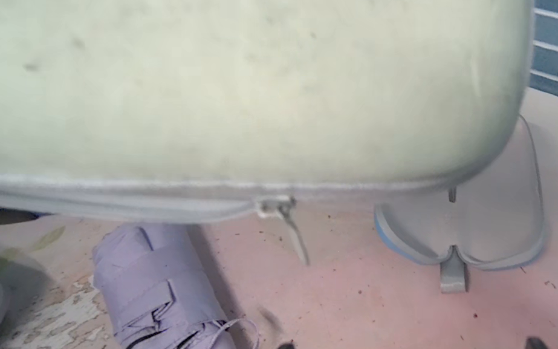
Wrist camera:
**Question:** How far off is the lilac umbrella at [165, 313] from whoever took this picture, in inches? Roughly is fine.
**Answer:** 14in

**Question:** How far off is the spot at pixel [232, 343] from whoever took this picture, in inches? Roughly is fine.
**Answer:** 13in

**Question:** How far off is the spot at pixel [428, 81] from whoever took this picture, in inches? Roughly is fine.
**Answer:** 3in

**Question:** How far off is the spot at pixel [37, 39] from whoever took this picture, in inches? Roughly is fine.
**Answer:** 3in

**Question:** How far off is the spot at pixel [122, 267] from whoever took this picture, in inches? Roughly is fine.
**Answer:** 15in

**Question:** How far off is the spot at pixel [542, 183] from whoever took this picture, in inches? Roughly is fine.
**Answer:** 15in

